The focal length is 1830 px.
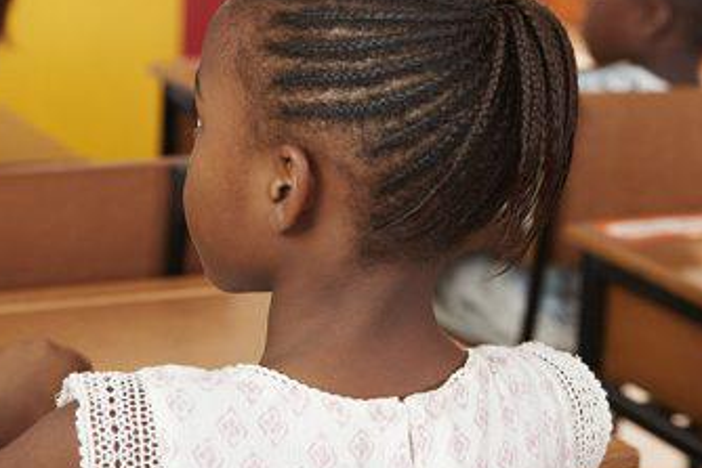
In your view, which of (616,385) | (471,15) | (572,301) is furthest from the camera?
(572,301)

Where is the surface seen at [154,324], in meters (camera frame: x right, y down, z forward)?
(-0.20, 0.09, 1.84)

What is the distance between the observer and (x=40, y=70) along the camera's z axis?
4595 millimetres

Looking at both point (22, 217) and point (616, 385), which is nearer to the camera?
point (22, 217)

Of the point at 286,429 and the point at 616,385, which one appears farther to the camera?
the point at 616,385

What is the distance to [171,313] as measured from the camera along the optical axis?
1.88 metres

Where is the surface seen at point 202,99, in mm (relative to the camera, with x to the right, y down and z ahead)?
(-99, -90, 1226)

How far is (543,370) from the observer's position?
4.25 feet

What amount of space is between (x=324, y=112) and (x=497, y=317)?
185 centimetres

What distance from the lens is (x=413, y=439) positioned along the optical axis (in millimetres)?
1184

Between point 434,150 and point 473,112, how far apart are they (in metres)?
0.03

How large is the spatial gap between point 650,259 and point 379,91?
3.84 feet

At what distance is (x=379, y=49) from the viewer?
3.71 feet

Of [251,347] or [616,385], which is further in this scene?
[616,385]

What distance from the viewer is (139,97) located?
472cm

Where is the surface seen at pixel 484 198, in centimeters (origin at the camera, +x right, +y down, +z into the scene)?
(9, -2, 117)

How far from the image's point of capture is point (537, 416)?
1.26m

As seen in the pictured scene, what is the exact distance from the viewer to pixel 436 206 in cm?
116

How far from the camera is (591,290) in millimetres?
2354

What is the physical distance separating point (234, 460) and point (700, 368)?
118cm

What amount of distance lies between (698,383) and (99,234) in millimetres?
751

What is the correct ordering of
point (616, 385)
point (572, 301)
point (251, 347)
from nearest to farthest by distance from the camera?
1. point (251, 347)
2. point (616, 385)
3. point (572, 301)

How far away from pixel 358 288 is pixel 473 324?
1796mm
